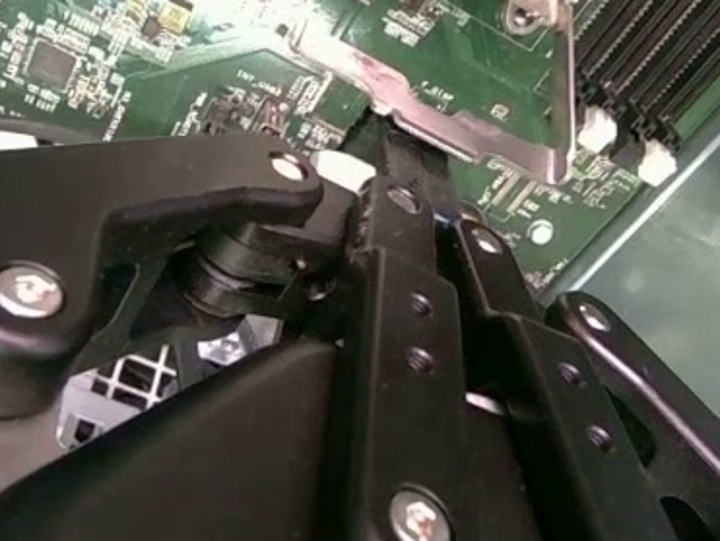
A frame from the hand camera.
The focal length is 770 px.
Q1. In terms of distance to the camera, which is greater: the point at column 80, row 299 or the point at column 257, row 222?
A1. The more distant is the point at column 257, row 222.

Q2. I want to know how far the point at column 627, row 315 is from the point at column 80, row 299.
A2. approx 17.5 centimeters

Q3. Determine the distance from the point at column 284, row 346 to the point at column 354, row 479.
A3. roughly 2.4 centimeters

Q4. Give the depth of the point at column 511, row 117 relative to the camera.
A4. 21.0 centimeters from the camera.

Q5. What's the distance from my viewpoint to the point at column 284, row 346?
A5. Around 8.7 centimeters.

